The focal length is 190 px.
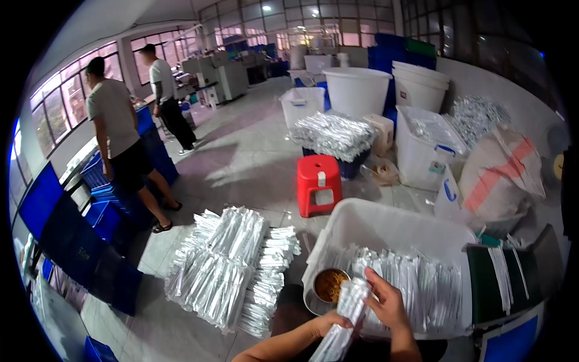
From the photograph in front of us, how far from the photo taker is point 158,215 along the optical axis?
1.270 m

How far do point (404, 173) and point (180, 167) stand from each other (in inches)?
92.92

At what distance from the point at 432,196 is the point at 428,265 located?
90.6 cm

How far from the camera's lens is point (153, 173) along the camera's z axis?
1.200 meters

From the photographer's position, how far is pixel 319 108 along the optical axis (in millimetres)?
1995

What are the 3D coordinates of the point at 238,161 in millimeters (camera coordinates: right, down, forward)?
(-560, -324, 1827)

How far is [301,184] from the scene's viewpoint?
3.719 feet

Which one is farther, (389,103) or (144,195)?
(389,103)

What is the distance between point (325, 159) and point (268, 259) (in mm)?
727

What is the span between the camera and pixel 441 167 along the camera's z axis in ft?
3.308

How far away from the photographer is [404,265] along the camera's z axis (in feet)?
1.930

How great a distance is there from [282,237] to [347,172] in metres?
0.840

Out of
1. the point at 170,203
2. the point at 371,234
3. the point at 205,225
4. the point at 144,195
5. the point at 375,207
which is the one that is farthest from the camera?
the point at 170,203

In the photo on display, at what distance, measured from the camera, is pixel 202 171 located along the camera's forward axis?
1782mm

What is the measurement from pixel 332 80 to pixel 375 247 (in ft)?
5.557

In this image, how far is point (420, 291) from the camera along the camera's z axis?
1.633 feet

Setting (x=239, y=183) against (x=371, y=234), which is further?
(x=239, y=183)

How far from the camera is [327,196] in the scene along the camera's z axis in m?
1.385

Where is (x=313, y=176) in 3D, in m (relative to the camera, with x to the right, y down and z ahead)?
(0.114, -0.097, 1.077)

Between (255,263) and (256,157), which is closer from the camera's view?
(255,263)

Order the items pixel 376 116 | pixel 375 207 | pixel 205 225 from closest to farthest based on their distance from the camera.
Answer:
pixel 375 207
pixel 205 225
pixel 376 116

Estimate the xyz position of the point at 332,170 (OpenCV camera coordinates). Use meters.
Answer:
(0.235, -0.138, 1.101)

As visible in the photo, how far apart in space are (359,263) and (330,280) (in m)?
0.159
